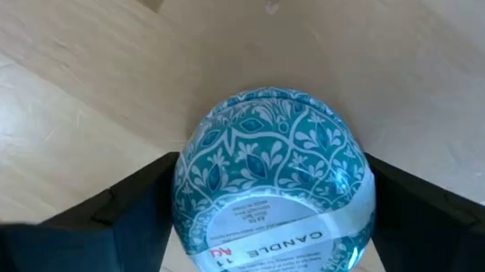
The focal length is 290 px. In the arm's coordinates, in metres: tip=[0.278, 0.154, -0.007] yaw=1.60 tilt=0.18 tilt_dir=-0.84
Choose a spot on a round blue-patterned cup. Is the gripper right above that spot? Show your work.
Round blue-patterned cup: at (272, 191)
Going straight down, the gripper lands at: (270, 165)
Error right in the image ≈ 0.001 m
Error up in the image ≈ 0.017 m (measured in the arm's xy plane; from this camera angle, the point appears below the landing spot)
Image right, in the arm's axes = (cos(yaw), sin(yaw)) = (cos(1.60), sin(1.60)) = (-0.029, 1.000)
Image up, in the arm's axes = (-sin(yaw), cos(yaw)) = (-1.000, -0.029)
Move = error right * image right + error up * image up = 0.001 * (-0.029, 1.000) + 0.017 * (-1.000, -0.029) = (-0.017, 0.001) m
New position = tip + move = (0.278, 0.154) + (-0.017, 0.001) = (0.261, 0.155) m
Length of the move = sqrt((-0.017)^2 + 0.001^2) = 0.017 m
Lined up (within 0.02 m)? 0.017 < 0.02, so yes
